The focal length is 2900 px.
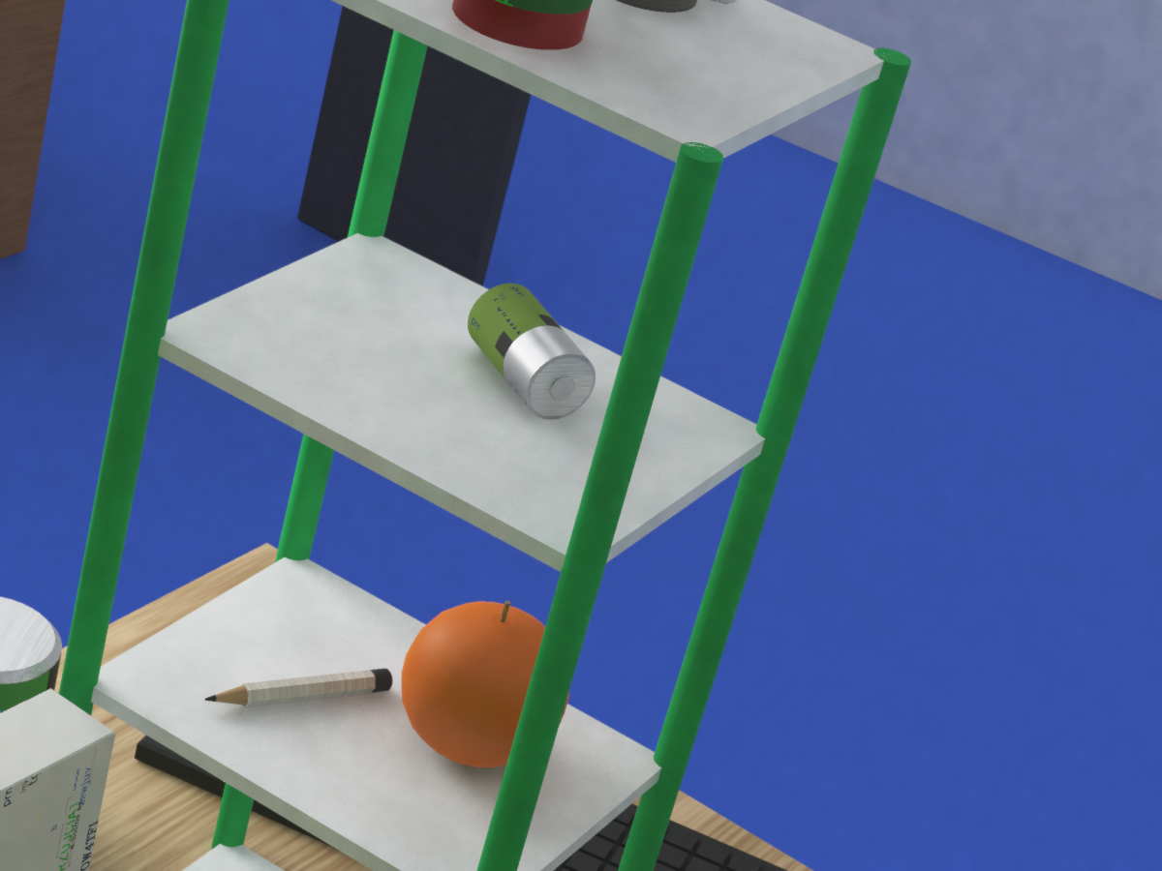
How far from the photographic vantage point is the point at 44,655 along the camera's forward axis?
1.46 metres

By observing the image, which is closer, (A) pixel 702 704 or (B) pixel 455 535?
(A) pixel 702 704

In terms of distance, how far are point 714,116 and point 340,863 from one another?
23.76 inches

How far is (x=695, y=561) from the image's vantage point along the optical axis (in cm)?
342.4

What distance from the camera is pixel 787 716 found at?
3.19 metres

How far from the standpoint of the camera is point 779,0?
4.53 m

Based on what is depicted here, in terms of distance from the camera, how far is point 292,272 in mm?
1302

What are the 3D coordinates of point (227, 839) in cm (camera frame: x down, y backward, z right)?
(21.3, -152.4, -18.6)

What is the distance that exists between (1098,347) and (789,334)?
3039 millimetres

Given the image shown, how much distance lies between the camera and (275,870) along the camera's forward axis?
1.52 m

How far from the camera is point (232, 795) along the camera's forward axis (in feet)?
4.96

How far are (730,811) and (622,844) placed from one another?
142.8cm

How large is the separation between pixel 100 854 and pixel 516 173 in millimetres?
2814

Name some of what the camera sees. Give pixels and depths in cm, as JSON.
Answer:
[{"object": "pencil", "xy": [307, 688], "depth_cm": 133.4}]

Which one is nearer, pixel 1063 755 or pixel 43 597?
pixel 43 597

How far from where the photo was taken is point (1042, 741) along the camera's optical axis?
326.7 cm

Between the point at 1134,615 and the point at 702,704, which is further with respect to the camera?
the point at 1134,615

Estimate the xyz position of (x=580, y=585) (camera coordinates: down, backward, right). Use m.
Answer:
(0.059, -1.142, 0.000)
